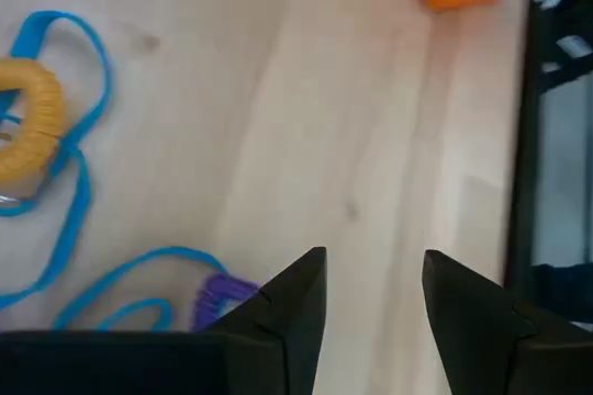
<question>Would it be wrong to deny that the yellow coil near (x=28, y=120) is to the right of the purple coil near (x=228, y=295), from the camera's perspective? Answer in JSON.</question>
<answer>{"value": "no"}</answer>
<question>If the purple coil near (x=228, y=295) were shoved straight toward the yellow coil near (x=28, y=120), which way would it slide in the camera's view, left or right? Answer in JSON.</question>
<answer>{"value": "left"}</answer>
